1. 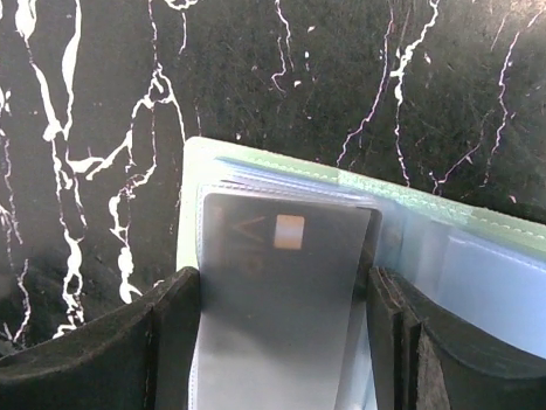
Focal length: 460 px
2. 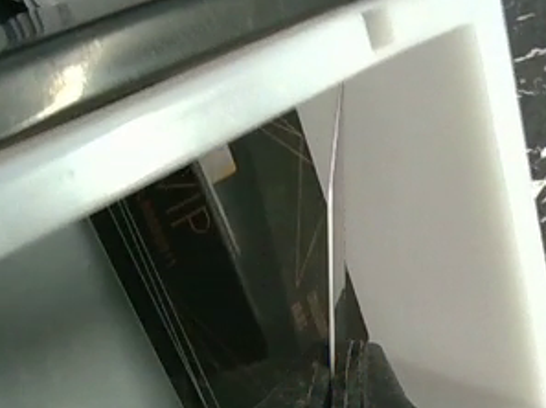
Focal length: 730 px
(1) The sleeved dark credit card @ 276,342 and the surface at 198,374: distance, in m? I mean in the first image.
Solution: approx 0.028 m
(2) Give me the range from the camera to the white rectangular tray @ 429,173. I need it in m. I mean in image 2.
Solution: The white rectangular tray @ 429,173 sits about 0.166 m away.
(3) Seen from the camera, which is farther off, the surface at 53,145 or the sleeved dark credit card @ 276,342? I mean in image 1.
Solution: It's the surface at 53,145.
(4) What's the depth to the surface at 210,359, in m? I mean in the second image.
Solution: Maybe 0.190 m.
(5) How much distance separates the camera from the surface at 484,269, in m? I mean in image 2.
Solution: Somewhere near 0.165 m.
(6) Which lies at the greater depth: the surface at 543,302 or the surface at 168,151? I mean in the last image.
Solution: The surface at 543,302 is further away.
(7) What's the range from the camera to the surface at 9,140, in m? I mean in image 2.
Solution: Close to 0.094 m.
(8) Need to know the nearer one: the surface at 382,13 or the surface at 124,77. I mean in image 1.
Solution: The surface at 382,13 sits closer.
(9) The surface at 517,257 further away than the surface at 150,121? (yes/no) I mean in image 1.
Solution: no
